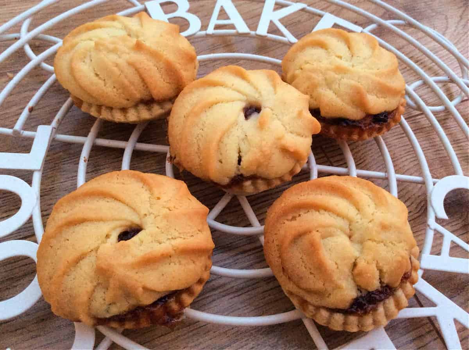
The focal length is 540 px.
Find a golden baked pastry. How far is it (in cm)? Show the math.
Position in the image: (126, 251)
Edges: (38, 279), (206, 223)
Size in the image = sqrt((206 - 38)**2 + (279 - 223)**2) = 177 px
Actual size ~ 6.7 cm
Depth = focal length * actual size / size in the image = 540 * 6.7 / 177 = 20.4 cm
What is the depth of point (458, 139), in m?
0.280
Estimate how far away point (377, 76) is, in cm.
24.5
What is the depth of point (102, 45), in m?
0.244
